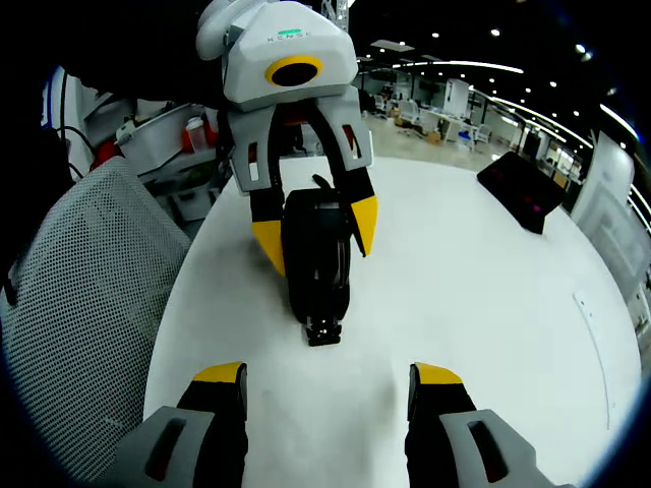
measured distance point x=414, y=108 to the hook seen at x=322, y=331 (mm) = 4481
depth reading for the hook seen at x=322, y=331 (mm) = 154
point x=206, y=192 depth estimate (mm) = 1228
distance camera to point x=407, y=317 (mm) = 174
